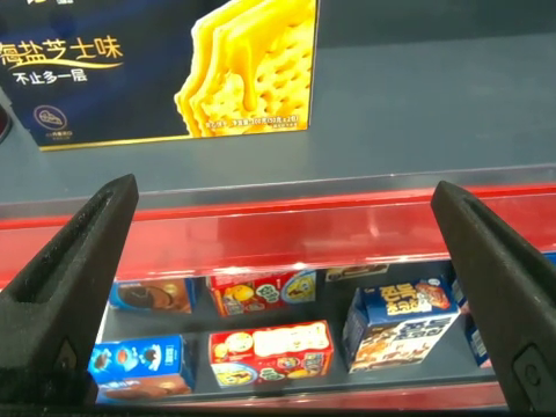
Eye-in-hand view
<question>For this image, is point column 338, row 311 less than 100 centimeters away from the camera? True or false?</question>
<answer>True.</answer>
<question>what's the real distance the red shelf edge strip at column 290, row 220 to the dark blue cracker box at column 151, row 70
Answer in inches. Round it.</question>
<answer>About 4 inches.</answer>
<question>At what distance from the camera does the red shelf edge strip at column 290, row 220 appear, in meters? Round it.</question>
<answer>About 0.20 meters.</answer>
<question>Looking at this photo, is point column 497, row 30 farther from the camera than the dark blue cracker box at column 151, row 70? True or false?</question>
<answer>True.</answer>
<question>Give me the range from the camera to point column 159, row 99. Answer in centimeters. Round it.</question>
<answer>About 20 centimeters.</answer>
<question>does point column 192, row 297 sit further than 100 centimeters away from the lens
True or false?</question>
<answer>False.</answer>
